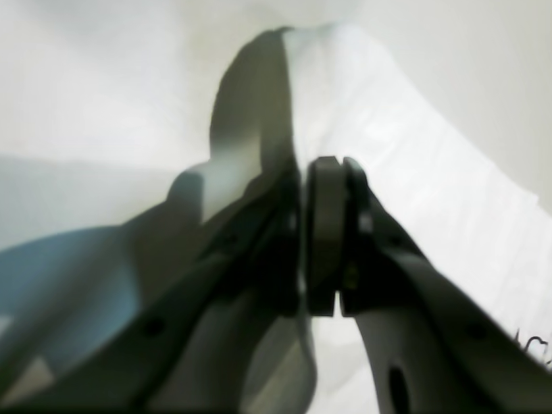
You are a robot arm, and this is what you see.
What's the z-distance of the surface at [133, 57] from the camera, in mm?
Roughly 92 mm from the viewpoint.
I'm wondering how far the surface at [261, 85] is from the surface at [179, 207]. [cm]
The distance is about 4.3 cm.
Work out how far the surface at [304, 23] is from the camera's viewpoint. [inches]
About 4.6 in.
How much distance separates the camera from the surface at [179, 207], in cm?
Around 10.4 cm.
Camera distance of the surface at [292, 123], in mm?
Depth: 119 mm.
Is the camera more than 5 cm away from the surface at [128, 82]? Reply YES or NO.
YES.
